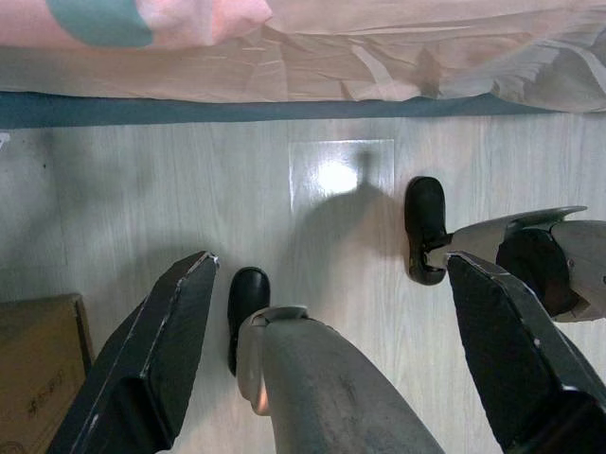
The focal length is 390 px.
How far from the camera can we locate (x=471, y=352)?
0.10 m

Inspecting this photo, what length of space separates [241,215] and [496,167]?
480mm

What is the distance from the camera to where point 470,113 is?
676 millimetres

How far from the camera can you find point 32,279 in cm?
60.9

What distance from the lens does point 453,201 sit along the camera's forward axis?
715 millimetres

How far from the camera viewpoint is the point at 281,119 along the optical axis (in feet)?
2.01

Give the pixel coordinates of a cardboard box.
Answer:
(38, 370)

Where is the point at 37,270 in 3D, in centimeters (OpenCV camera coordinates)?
(-43.1, 7.3, 61.4)

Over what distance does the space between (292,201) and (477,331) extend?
0.58 m

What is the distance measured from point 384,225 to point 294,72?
0.40m

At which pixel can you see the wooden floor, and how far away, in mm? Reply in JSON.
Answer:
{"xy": [115, 209], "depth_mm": 614}

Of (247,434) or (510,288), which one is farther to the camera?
(247,434)

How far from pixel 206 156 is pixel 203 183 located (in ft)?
0.15

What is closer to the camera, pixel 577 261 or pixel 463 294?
pixel 463 294

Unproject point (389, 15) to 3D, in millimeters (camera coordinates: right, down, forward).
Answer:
(56, -141, 258)

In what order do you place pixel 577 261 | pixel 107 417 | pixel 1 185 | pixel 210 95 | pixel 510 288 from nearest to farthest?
pixel 107 417, pixel 510 288, pixel 577 261, pixel 210 95, pixel 1 185

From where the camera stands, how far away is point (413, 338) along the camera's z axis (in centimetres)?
72.7

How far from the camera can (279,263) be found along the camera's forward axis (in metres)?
0.67

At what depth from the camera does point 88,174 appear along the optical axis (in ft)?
1.95
